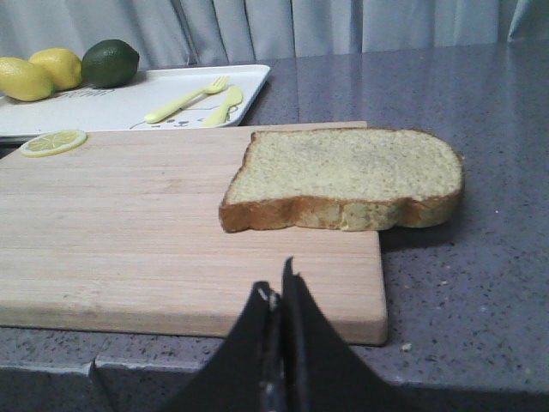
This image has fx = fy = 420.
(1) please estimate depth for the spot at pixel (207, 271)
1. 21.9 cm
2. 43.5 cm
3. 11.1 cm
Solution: 1
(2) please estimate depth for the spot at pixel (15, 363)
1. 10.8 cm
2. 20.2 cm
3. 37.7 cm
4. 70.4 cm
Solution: 2
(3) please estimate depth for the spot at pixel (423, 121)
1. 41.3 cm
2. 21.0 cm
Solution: 1
